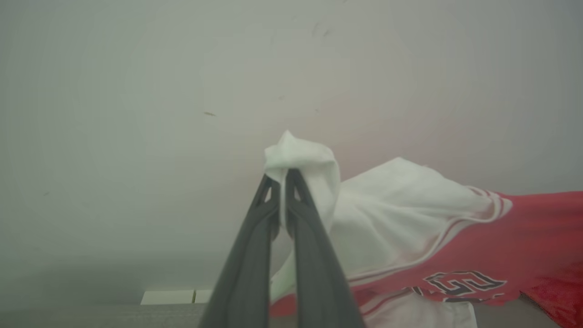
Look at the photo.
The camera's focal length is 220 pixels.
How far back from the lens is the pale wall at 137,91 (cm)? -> Approx. 24.7 cm
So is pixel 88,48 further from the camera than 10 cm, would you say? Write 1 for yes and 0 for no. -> 1
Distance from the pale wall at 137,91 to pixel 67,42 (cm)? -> Approx. 8.0 cm
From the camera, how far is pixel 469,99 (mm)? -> Approx. 253 mm
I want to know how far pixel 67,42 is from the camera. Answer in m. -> Approx. 0.221 m
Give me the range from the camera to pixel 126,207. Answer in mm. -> Approx. 327 mm
